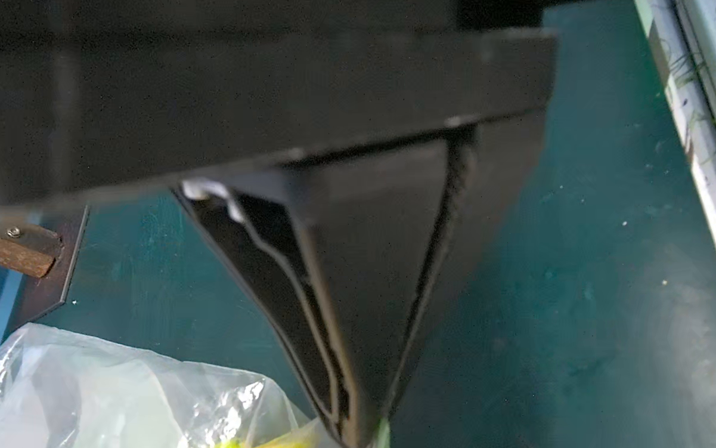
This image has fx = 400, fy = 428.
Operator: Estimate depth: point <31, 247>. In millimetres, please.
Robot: 430 millimetres
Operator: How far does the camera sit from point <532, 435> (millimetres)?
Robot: 118 millimetres
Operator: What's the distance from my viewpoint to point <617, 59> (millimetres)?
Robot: 152 millimetres
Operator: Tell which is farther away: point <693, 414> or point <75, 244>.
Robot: Point <75, 244>
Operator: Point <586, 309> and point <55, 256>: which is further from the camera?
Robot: Point <55, 256>
